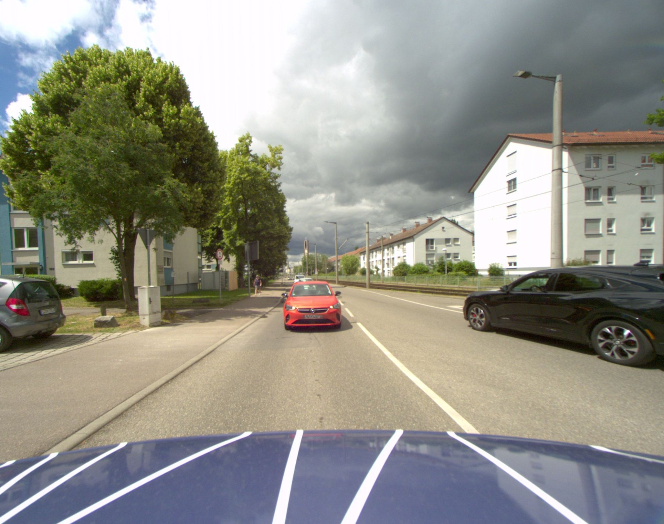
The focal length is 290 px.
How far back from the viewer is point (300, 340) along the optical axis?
762 cm

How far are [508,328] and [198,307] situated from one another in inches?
538

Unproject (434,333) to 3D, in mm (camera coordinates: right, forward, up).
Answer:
(2768, 8361, -1990)

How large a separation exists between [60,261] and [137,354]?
1944 cm

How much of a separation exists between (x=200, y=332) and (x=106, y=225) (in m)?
7.17

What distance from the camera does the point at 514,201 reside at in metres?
33.9

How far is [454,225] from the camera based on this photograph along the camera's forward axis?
57.6 meters

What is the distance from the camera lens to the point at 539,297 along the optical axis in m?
6.32

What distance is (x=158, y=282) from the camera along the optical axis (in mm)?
19569

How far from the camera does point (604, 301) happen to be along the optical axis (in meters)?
5.38

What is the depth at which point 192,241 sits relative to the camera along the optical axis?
89.6 ft

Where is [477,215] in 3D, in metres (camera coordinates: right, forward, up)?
(18.12, 40.13, 5.68)

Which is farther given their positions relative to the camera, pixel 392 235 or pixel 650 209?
pixel 392 235

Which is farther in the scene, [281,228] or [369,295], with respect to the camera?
[281,228]

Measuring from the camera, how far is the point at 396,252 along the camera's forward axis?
6669 cm

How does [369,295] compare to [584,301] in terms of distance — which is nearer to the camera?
[584,301]

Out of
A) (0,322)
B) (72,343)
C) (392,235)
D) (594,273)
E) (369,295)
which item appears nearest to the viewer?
(0,322)

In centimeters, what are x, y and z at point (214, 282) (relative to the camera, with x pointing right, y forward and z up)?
(-1135, 2698, -200)

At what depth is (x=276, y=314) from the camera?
43.6ft

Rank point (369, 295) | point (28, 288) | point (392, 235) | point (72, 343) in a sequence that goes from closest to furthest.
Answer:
point (28, 288) → point (72, 343) → point (369, 295) → point (392, 235)

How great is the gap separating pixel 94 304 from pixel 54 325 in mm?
11085

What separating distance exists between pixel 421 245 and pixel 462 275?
78.6ft

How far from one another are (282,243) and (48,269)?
1978cm
